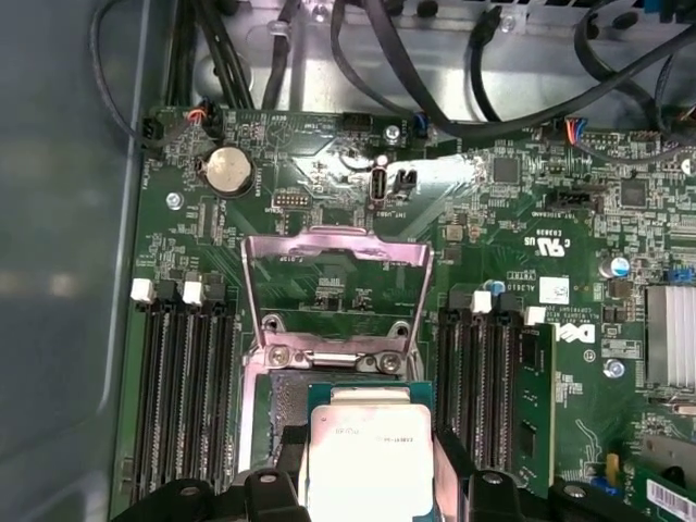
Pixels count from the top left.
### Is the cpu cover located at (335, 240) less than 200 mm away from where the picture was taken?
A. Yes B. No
A

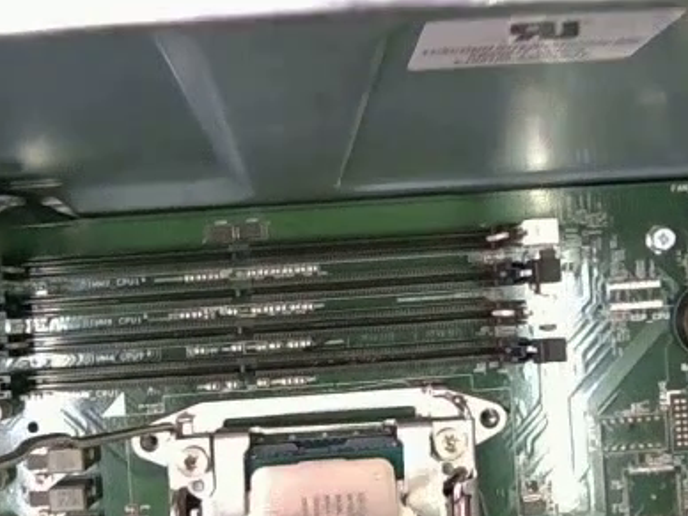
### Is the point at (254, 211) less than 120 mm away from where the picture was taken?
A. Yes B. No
B

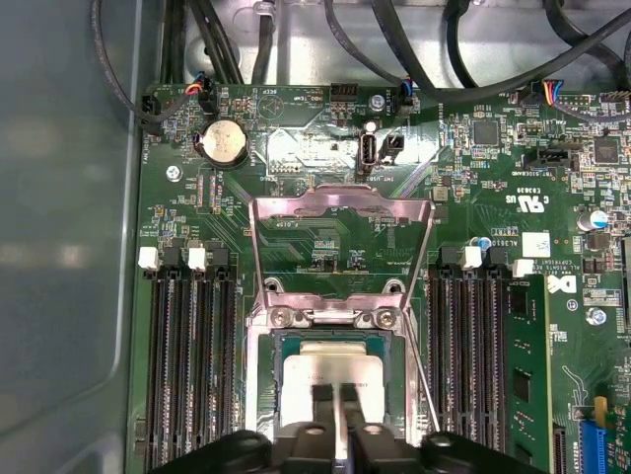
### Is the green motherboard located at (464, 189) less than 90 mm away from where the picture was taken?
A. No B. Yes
A

